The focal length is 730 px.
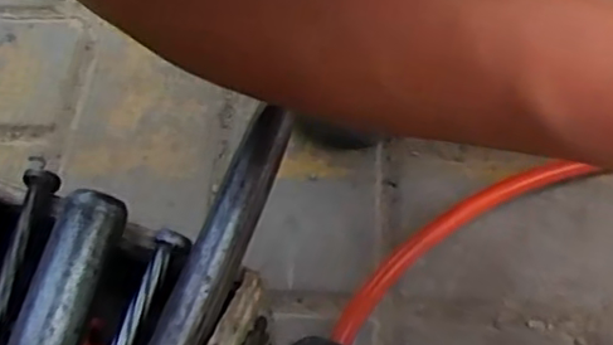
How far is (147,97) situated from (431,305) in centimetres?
21.8

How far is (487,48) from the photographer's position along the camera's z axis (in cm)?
18.6

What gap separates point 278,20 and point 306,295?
0.19 metres

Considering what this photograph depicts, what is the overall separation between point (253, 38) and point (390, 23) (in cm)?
5.4

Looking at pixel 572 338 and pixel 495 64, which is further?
pixel 572 338

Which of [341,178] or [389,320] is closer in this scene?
[389,320]

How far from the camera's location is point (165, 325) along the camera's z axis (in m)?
0.27

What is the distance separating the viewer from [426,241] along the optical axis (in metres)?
0.36

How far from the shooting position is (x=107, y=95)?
18.32 inches

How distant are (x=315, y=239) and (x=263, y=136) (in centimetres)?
12.5

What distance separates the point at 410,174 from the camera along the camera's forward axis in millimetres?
423

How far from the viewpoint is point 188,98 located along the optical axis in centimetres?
45.7

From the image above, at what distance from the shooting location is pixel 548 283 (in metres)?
0.38

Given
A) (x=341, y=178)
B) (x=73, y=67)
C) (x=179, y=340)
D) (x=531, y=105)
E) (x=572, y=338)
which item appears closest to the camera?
(x=531, y=105)

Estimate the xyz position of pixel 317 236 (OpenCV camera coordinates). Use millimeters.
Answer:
(7, 35, 402)

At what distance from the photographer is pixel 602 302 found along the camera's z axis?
375 mm

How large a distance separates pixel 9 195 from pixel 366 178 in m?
0.20

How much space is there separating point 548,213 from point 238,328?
0.689ft

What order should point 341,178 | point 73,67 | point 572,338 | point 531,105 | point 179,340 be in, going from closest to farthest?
point 531,105, point 179,340, point 572,338, point 341,178, point 73,67

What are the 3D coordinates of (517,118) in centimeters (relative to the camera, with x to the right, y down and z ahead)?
(5.5, -1.4, 18.8)

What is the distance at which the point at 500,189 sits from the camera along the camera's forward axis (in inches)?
14.88

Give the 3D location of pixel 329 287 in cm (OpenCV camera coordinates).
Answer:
(1.2, 6.1, 38.8)

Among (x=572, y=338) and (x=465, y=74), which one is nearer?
(x=465, y=74)
